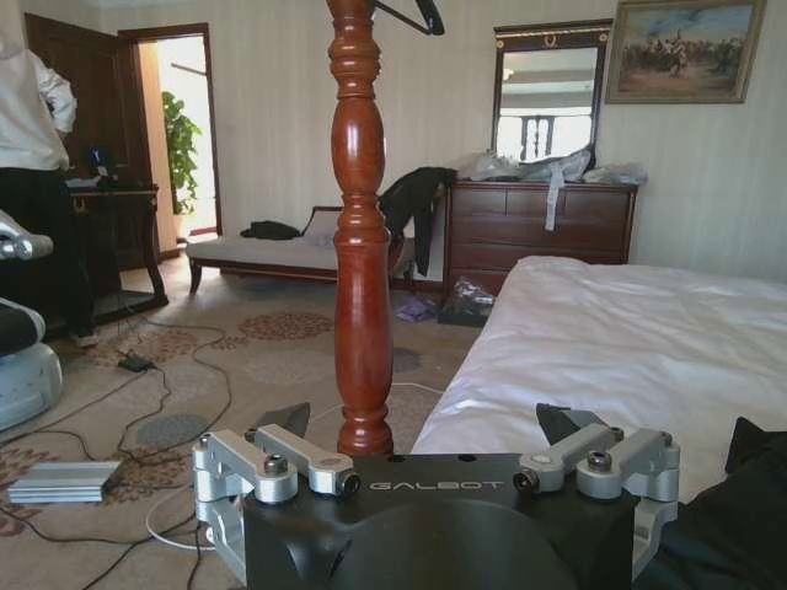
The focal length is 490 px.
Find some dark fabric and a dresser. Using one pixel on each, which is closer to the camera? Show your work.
Dark fabric: pixel (263, 230), depth ≈ 396.3 cm
Dresser: pixel (496, 220), depth ≈ 315.7 cm
Compare the depths: 315.7 < 396.3
Closer to the camera: dresser
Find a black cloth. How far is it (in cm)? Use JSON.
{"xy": [408, 197], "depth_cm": 295.6}
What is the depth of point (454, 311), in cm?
315.7
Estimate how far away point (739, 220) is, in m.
3.13
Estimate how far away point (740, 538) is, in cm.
36.6
